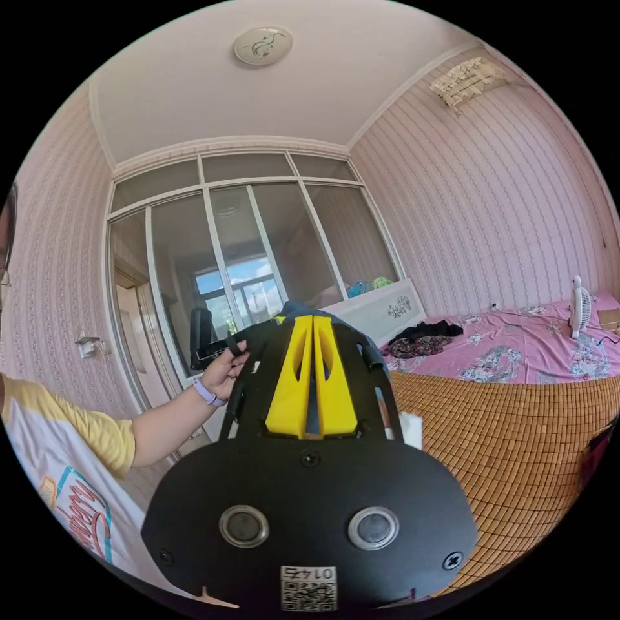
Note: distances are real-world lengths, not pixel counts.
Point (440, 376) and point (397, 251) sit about 1.79 m from each other.
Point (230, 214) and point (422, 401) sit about 2.09 m from each other.
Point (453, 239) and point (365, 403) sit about 2.22 m from each other.
